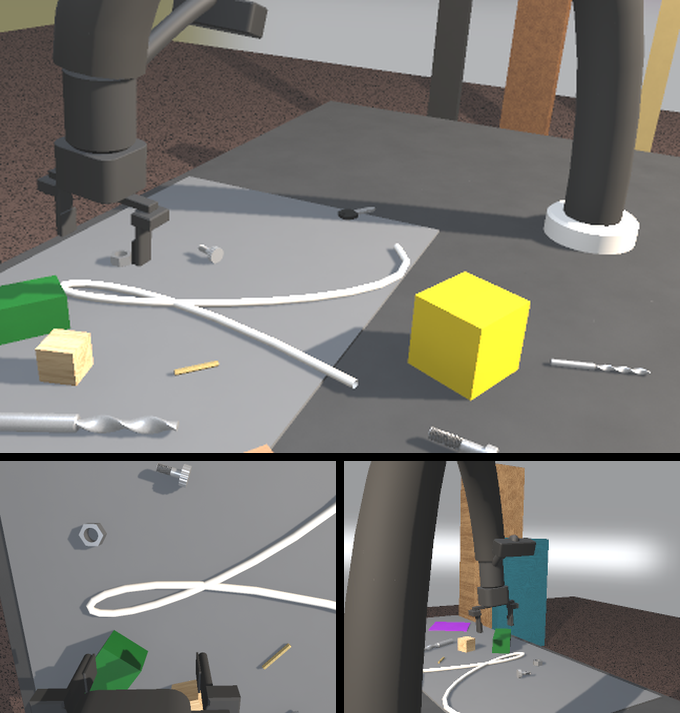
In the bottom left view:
Relative to the camera, is the bolt at [176, 472] nearer than the nut at [87, 538]? Write 1 for yes and 0 for no. 1
From where this photo was taken, how far away is the spot at pixel [79, 472]? (Unit: cm) Roughly is fine. It's about 19 centimetres away.
How much extra depth does the spot at pixel [75, 625] have over the spot at pixel [190, 499]? (Unit: cm) Roughly is fine. About 5 centimetres.
